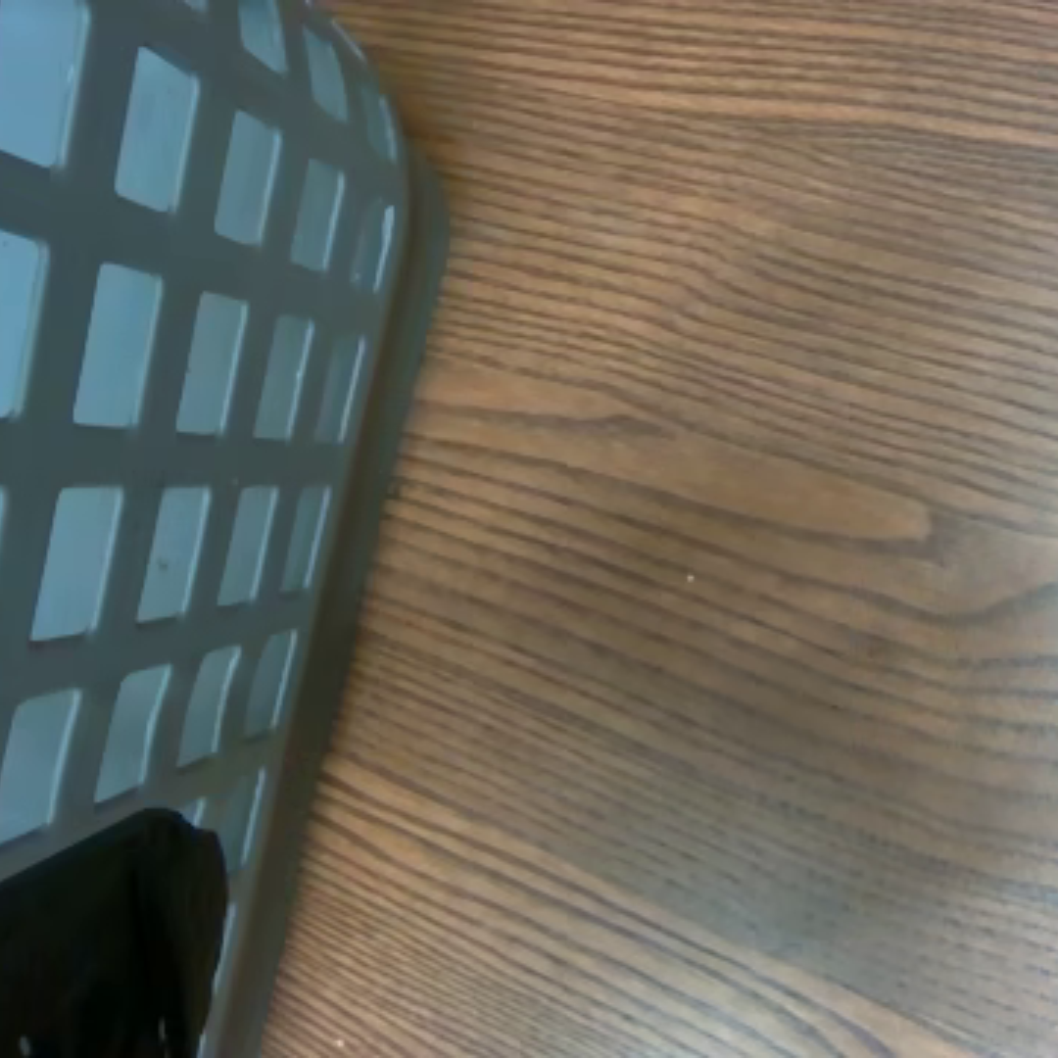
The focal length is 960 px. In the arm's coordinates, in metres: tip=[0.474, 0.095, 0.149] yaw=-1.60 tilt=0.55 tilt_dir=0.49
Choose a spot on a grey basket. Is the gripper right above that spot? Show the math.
Grey basket: pixel (83, 210)
Spot straight below the gripper: (835, 676)
Gap right in the image: about -0.093 m
Gap up in the image: about 0.081 m
Image right, in the arm's axes = (cos(yaw), sin(yaw)) = (cos(-1.60), sin(-1.60)) = (-0.029, -1.000)
Image up, in the arm's axes = (-sin(yaw), cos(yaw)) = (1.000, -0.029)
Move = gap right * image right + gap up * image up = -0.093 * (-0.029, -1.000) + 0.081 * (1.000, -0.029) = (0.084, 0.091) m
Target = tip + move = (0.474, 0.095) + (0.084, 0.091) = (0.558, 0.186) m
Distance to move = sqrt(0.084^2 + 0.091^2) = 0.124 m
Lined up (within 0.02 m)? 0.124 >= 0.02, so no
